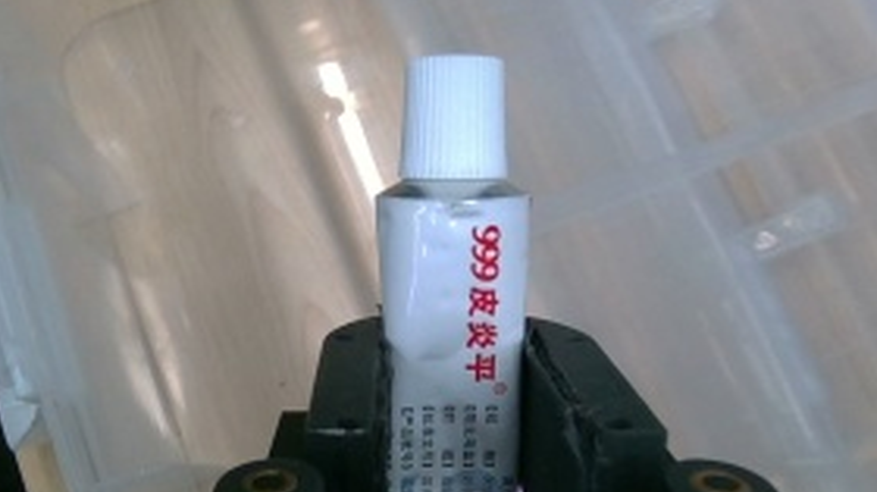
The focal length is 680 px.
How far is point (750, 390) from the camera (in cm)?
28.8
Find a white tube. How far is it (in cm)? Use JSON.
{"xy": [452, 214], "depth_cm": 9.1}
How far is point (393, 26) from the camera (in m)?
0.32
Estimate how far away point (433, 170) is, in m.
0.09
